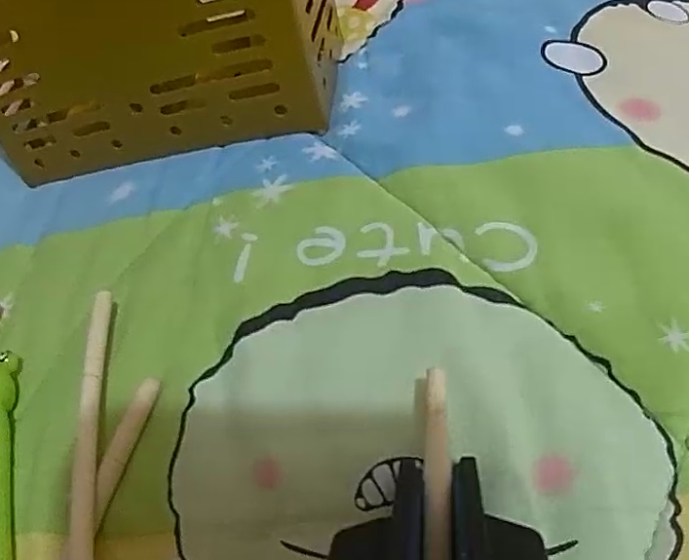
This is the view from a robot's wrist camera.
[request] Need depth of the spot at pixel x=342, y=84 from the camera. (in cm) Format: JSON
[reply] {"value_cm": 24.0}
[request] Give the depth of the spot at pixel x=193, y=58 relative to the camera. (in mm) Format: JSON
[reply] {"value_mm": 205}
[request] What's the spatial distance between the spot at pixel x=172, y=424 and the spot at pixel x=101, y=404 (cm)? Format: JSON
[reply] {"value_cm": 2.7}
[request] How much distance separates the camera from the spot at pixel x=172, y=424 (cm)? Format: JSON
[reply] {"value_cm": 14.7}
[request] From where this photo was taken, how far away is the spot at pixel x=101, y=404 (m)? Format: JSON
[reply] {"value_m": 0.158}
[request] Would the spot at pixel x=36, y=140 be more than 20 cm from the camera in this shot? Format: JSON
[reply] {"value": true}
